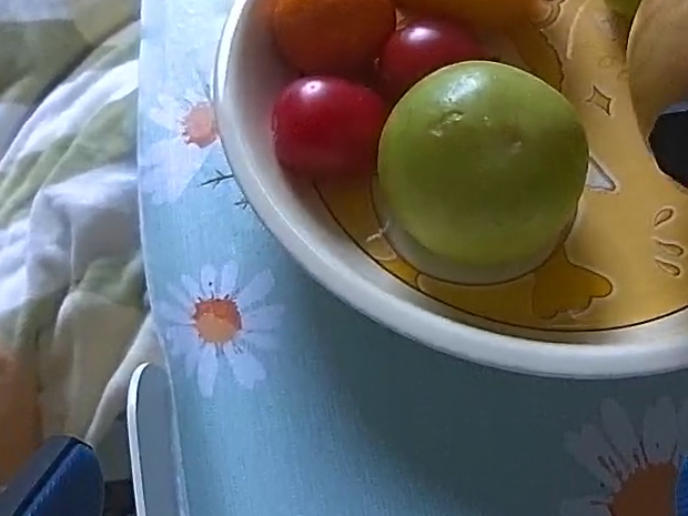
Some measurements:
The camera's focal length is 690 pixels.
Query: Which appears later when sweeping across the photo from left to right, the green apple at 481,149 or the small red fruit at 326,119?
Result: the green apple
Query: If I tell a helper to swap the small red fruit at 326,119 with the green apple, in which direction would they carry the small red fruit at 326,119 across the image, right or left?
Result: right
